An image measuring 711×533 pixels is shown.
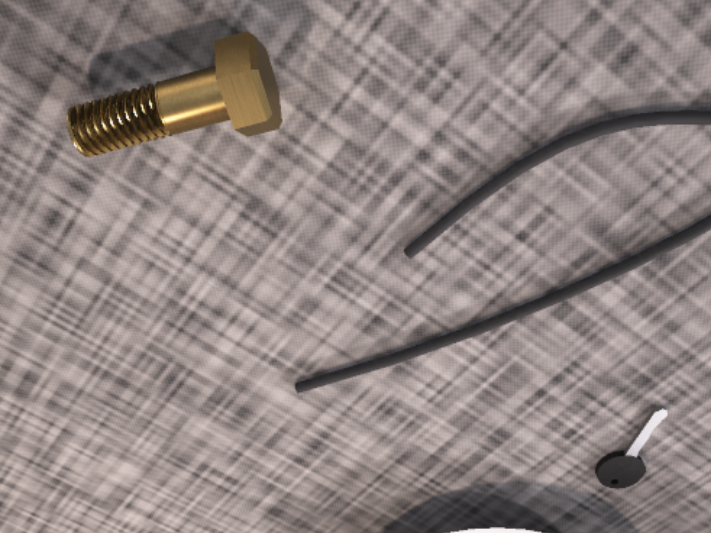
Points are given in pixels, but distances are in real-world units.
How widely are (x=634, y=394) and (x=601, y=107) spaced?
0.148m

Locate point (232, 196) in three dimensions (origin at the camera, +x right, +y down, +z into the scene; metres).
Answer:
(-0.051, -0.029, 0.295)

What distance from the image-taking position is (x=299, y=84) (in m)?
0.272

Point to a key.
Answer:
(627, 459)

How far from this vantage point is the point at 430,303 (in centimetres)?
32.4

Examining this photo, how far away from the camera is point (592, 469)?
0.379 m

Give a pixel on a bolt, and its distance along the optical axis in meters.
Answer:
(186, 102), 0.249 meters

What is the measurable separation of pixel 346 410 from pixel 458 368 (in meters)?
0.060

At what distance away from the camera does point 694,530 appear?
40.3cm

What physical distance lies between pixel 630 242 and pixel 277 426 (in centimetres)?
18.8

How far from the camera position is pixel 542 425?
362 mm

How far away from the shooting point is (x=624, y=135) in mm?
284

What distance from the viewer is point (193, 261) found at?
1.022 ft

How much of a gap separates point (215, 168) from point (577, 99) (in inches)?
5.60

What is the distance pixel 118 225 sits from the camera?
30.2 cm

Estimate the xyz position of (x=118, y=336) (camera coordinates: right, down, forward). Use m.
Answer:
(-0.113, 0.033, 0.332)
